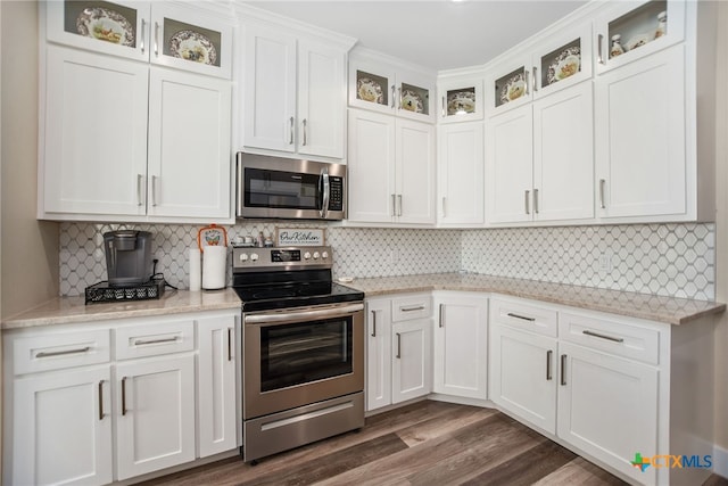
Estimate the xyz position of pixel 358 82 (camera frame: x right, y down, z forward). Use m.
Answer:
(-0.04, -1.27, 2.61)

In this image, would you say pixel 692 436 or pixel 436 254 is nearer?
pixel 692 436

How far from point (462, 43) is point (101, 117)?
243 cm

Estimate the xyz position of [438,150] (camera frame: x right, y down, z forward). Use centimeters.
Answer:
(67, -82, 295)

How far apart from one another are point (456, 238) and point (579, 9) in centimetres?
202

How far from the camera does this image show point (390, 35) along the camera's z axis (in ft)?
7.89

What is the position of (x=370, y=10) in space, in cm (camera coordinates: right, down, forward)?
(4, -149, 212)

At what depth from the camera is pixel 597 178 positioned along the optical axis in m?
2.05

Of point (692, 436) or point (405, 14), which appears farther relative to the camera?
point (405, 14)

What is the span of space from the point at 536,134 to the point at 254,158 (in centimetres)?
202

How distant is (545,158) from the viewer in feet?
7.75

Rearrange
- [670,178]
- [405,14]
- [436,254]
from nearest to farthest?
1. [670,178]
2. [405,14]
3. [436,254]

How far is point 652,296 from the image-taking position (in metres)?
2.02

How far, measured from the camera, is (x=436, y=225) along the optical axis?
295cm

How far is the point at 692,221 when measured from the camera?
1.69 metres

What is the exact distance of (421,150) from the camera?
2863 mm

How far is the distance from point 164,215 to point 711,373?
3.22m

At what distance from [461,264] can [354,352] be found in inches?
70.0

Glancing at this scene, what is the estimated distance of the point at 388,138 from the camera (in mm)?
2707

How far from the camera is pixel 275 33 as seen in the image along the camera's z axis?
2.22 meters

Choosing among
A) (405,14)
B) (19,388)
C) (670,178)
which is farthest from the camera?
(405,14)

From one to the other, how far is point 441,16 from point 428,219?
147 cm

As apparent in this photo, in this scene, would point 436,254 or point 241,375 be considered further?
point 436,254
